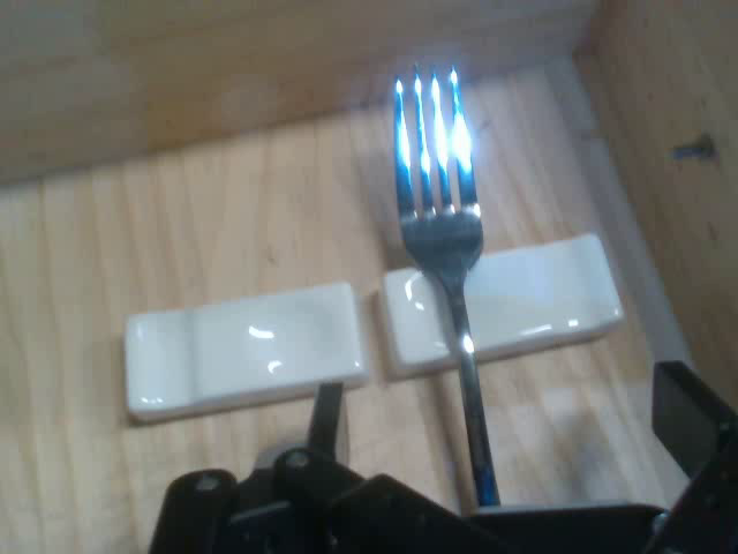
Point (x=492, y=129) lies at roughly 25.8 centimetres from the camera.
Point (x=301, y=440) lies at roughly 22.2 centimetres from the camera.
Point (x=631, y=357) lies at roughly 22.9 centimetres from the camera.
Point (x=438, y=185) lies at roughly 22.9 centimetres from the camera.
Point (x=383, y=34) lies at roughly 22.4 centimetres from the camera.
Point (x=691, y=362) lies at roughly 23.0 centimetres from the camera.
